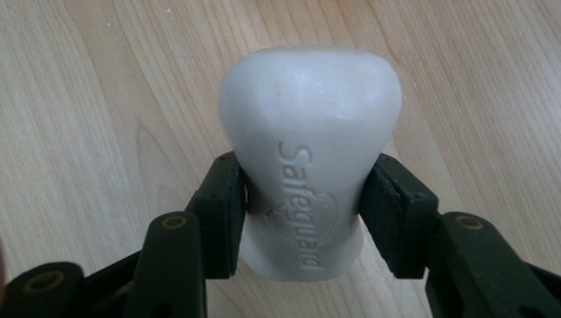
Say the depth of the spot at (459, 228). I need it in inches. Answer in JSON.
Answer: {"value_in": 2.5}
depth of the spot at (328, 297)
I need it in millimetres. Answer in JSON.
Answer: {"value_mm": 134}
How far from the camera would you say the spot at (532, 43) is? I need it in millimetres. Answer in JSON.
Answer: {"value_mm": 143}
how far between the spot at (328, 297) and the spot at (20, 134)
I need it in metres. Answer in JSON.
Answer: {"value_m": 0.165}
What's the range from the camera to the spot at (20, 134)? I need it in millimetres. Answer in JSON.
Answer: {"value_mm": 136}
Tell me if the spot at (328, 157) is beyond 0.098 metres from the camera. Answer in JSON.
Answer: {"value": false}
